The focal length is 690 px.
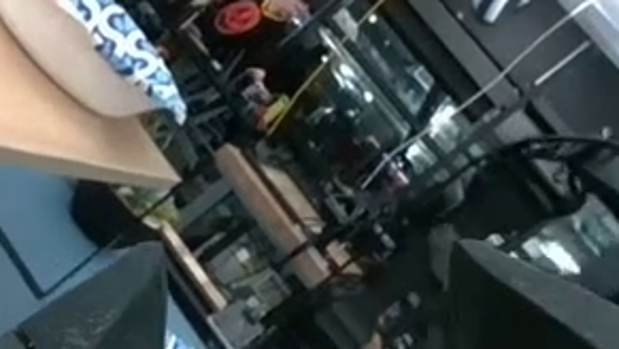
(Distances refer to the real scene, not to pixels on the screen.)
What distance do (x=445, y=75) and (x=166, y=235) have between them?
1732 mm

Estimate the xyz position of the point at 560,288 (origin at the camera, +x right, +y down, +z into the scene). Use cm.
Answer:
(3.1, 1.4, 8.9)

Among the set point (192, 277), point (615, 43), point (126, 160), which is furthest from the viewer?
point (615, 43)

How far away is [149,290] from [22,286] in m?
0.415

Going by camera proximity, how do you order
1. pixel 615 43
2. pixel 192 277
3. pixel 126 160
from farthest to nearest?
pixel 615 43
pixel 192 277
pixel 126 160

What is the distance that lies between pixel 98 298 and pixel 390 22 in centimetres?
227.9

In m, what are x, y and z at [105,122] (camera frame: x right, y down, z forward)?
(-0.121, -0.031, 0.395)

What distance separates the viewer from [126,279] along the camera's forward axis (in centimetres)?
8.8

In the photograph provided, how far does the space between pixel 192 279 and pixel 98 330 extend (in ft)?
2.105

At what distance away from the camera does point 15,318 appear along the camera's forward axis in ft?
1.412

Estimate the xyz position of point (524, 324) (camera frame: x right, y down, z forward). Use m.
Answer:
(0.025, 0.018, 0.085)

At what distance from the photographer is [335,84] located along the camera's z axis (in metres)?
2.308

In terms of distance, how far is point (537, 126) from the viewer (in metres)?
2.286

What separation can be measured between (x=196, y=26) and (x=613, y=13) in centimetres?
130.7

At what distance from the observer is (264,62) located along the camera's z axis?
2.115 metres

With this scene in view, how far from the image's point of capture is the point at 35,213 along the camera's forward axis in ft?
1.725

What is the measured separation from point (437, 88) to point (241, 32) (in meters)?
0.679

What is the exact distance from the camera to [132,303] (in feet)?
0.265

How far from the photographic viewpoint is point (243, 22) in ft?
6.865

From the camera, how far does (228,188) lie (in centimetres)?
133.1

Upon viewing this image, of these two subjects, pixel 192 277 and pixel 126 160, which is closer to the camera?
pixel 126 160

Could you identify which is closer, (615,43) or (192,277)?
(192,277)
